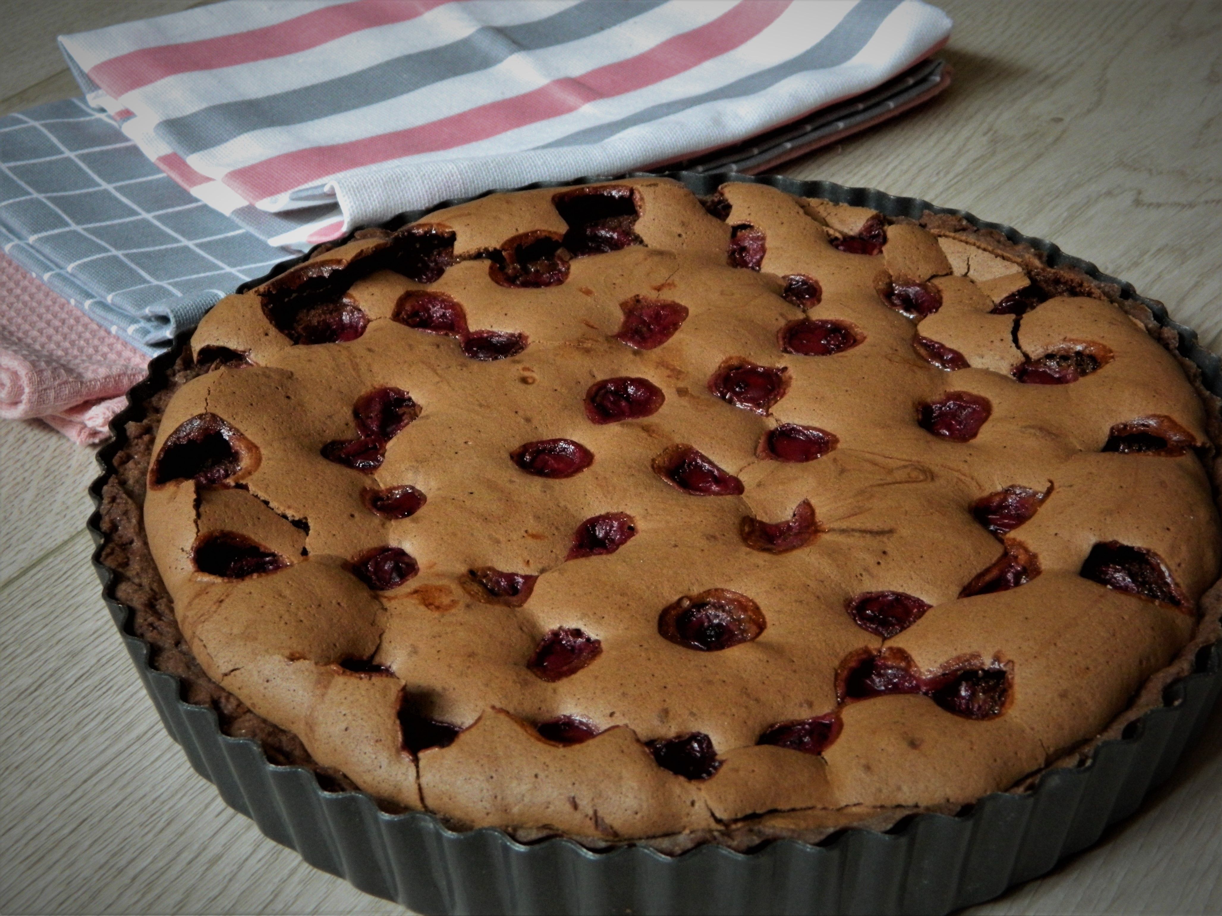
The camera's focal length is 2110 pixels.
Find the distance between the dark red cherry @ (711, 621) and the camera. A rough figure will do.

Its depth is about 0.48 metres.

